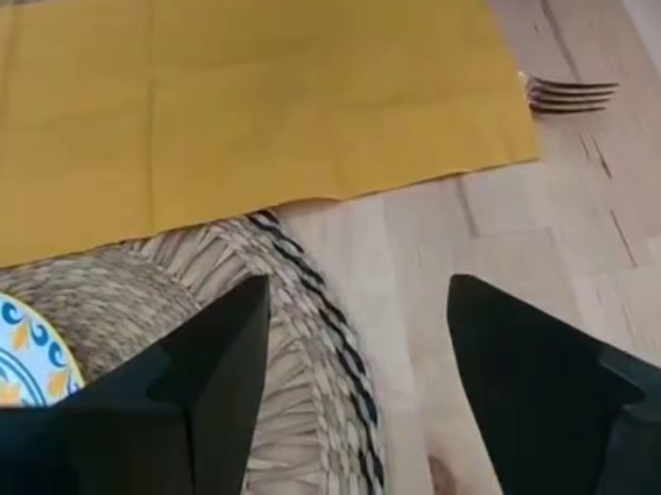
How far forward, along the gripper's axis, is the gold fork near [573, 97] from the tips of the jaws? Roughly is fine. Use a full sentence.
The remaining forward travel before the fingers are even with the gold fork near [573, 97] is 0.22 metres.
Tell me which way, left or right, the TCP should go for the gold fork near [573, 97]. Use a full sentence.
For alignment with the gold fork near [573, 97], the direction of travel is right.
